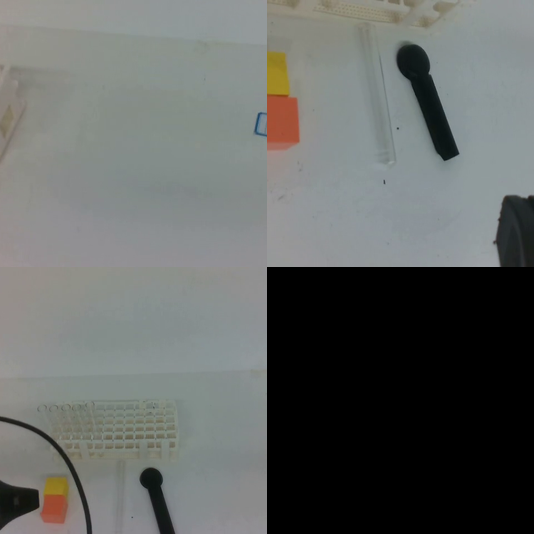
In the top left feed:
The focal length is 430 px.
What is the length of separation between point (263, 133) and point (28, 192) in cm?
29.2

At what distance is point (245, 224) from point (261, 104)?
18.5cm

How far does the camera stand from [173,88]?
0.586 metres

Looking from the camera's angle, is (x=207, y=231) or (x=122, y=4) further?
(x=122, y=4)

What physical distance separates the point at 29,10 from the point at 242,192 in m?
0.412

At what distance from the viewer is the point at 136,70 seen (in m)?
0.610

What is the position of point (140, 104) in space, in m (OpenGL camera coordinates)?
(0.009, 0.038, -0.566)

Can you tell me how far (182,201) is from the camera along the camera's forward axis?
1.543 feet

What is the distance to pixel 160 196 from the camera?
475mm

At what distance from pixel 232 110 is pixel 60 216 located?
0.260 metres

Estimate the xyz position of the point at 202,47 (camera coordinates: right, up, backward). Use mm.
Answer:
(103, 130, -643)

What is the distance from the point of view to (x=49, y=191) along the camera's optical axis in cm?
48.0

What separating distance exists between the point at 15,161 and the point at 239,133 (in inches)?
10.70

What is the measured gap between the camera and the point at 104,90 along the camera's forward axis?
0.584 m

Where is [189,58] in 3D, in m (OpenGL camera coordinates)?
(0.082, 0.111, -0.627)

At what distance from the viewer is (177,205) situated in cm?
46.6

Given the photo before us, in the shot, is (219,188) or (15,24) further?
(15,24)

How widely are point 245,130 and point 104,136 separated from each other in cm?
17.6

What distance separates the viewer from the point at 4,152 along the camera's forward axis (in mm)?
514

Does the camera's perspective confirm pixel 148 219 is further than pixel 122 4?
No

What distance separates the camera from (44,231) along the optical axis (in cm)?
44.9
